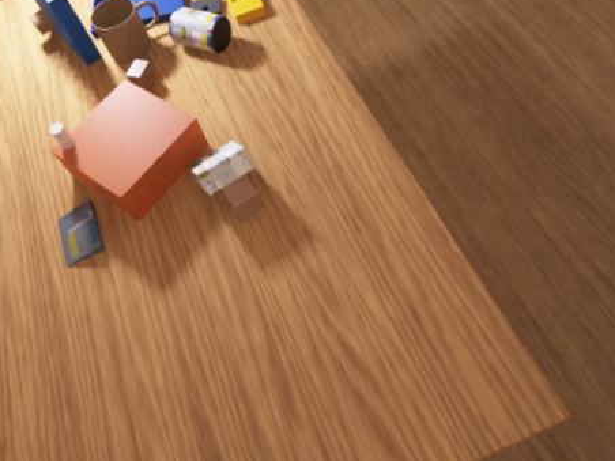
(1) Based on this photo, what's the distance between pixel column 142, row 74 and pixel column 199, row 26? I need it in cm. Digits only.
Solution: 14.7
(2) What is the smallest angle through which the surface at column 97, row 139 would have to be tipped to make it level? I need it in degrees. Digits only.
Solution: 0
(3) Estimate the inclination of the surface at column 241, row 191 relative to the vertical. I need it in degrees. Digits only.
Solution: 90
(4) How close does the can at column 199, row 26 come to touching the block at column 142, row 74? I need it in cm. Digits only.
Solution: 8.1
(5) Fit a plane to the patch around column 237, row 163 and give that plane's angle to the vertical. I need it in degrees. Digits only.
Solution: 38
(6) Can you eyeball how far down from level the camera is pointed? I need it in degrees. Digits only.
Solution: 61
